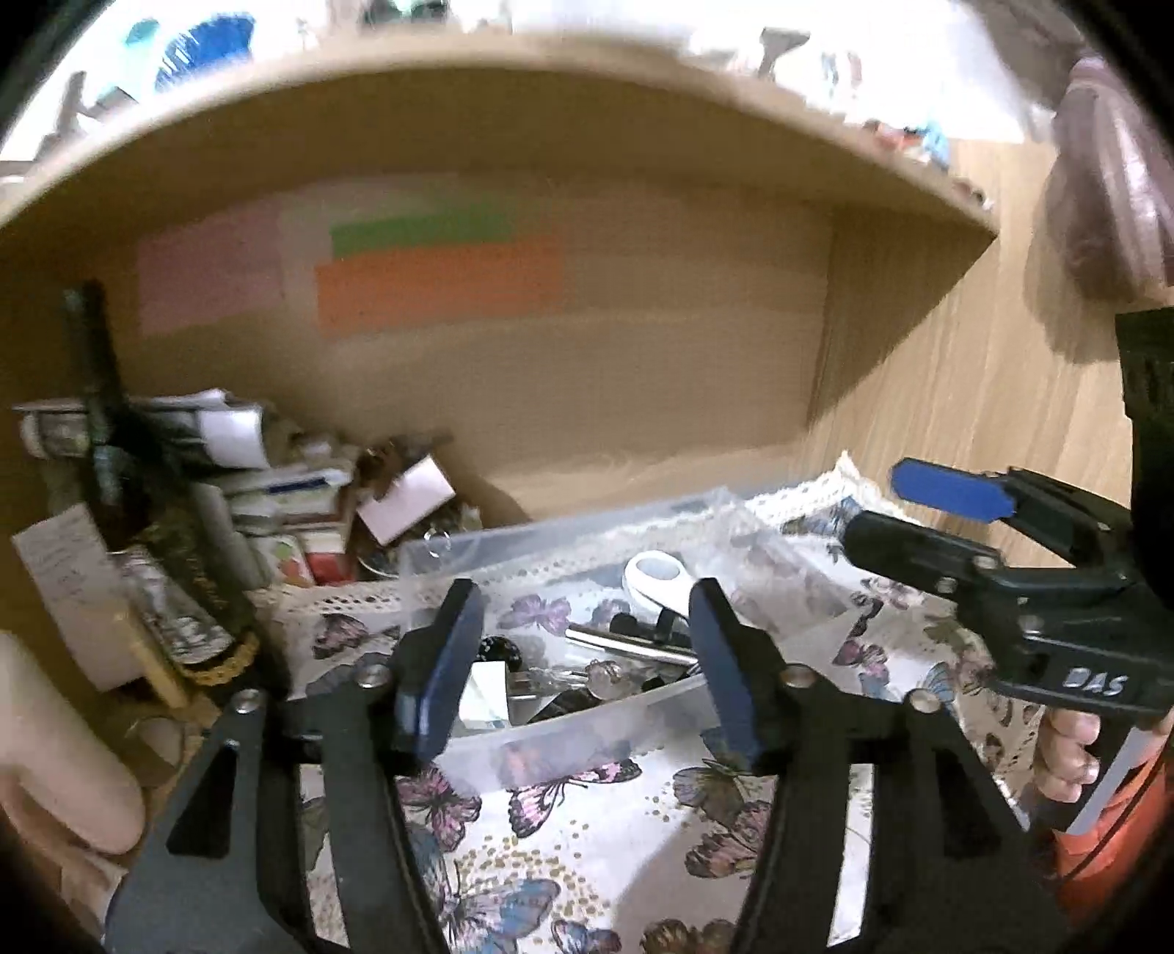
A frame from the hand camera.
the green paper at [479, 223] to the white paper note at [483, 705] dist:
33.9 cm
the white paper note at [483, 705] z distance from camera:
22.6 cm
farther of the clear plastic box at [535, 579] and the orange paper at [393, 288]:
the clear plastic box
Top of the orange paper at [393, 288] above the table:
23.1 cm
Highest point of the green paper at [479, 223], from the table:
26.5 cm
